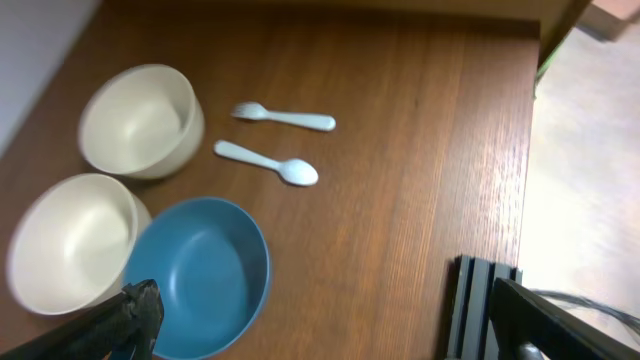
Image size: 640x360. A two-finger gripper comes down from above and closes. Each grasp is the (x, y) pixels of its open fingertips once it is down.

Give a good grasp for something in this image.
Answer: [[164, 116], [211, 88]]

